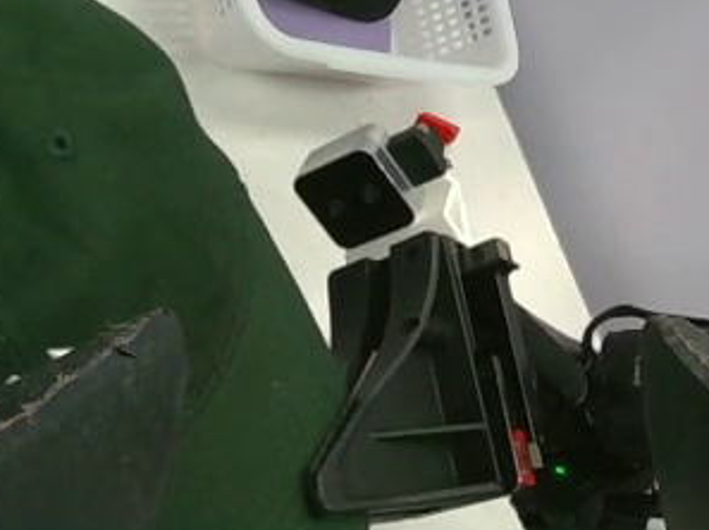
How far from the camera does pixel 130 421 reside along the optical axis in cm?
12.8

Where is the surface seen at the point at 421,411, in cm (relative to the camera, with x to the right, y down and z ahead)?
(2.4, 5.1, 32.6)

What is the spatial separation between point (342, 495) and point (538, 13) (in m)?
0.717

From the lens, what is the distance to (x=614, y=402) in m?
0.387

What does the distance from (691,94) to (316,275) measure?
15.03 inches

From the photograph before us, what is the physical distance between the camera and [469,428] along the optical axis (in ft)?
1.077

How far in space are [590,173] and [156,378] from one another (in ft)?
2.666

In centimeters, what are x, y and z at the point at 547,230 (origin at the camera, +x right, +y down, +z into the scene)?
(18.7, -3.4, 89.2)

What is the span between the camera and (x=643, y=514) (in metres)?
0.434

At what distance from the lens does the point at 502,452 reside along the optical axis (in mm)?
331

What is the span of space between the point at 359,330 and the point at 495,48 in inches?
18.51

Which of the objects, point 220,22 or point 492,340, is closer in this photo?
point 492,340

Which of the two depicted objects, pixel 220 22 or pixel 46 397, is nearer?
pixel 46 397

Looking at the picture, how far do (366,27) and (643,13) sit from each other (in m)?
0.268

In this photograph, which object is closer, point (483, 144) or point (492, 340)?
point (492, 340)

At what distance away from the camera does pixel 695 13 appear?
787 mm

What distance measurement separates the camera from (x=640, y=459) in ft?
1.328

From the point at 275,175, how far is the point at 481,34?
21.5cm

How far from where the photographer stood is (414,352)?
1.099 ft

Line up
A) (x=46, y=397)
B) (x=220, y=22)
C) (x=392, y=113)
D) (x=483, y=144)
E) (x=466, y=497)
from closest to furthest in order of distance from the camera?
(x=46, y=397) → (x=466, y=497) → (x=220, y=22) → (x=392, y=113) → (x=483, y=144)

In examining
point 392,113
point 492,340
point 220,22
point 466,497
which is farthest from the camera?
point 392,113

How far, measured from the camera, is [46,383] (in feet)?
0.369

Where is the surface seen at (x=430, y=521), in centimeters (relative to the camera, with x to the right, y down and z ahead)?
(5.8, 19.1, 70.5)
